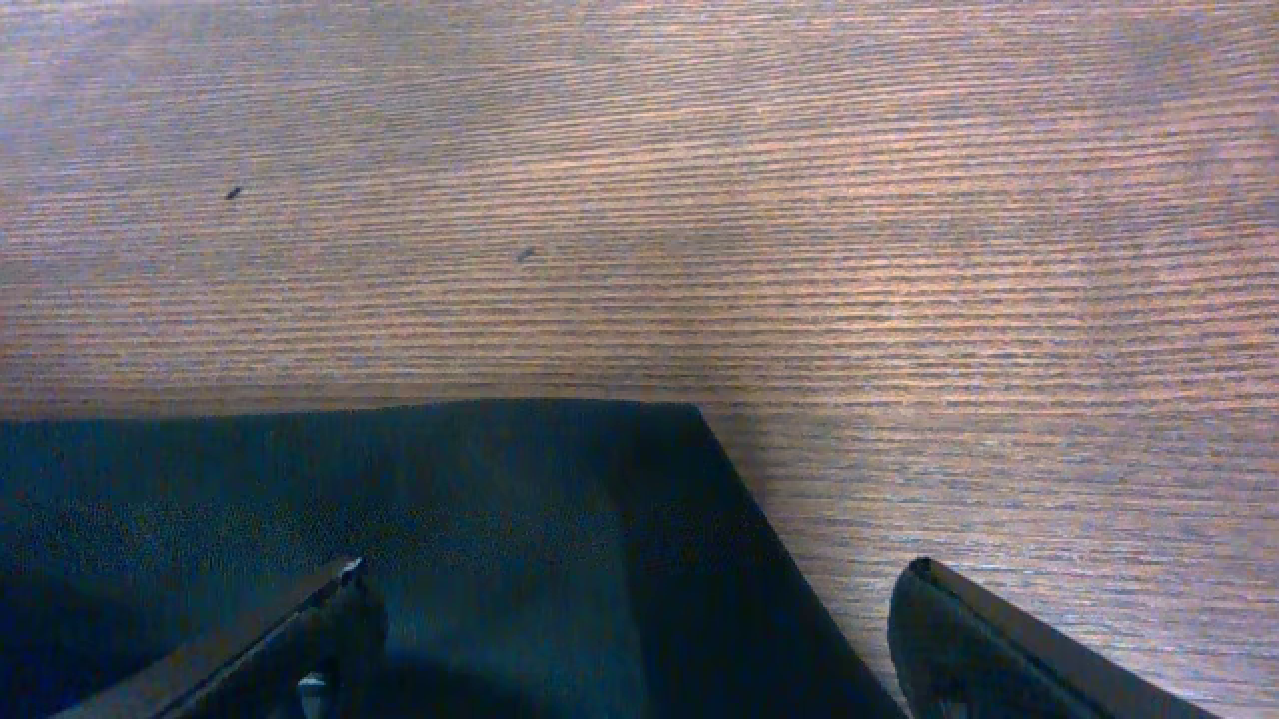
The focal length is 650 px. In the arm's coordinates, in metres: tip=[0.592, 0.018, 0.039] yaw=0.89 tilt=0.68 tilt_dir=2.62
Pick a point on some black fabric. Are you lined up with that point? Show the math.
Black fabric: at (588, 578)
Where the gripper would land if lowered vertically: (655, 575)
Offset right in the picture ≈ -0.013 m
Offset up in the picture ≈ -0.001 m
Picture right, in the arm's axes = (cos(yaw), sin(yaw)) = (cos(0.89), sin(0.89)) = (0.629, 0.777)
Picture up, in the arm's axes = (-sin(yaw), cos(yaw)) = (-0.777, 0.629)
Move = offset right * picture right + offset up * picture up = -0.013 * (0.629, 0.777) + (-0.001) * (-0.777, 0.629) = (-0.007, -0.011) m
Target = tip + move = (0.592, 0.018) + (-0.007, -0.011) = (0.585, 0.007) m
Length of the move = sqrt((-0.007)^2 + (-0.011)^2) = 0.013 m
Lined up (within 0.02 m)? 0.013 < 0.02, so yes
